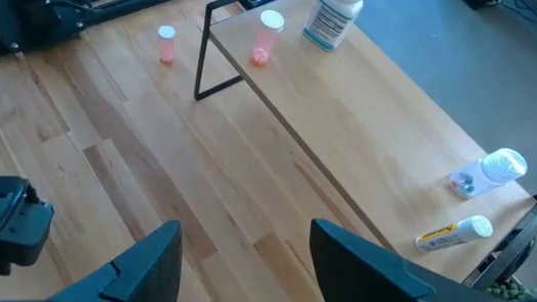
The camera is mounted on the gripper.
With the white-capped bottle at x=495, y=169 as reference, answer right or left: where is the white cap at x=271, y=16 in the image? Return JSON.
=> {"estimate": "left"}
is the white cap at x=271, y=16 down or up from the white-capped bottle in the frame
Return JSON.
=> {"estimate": "up"}
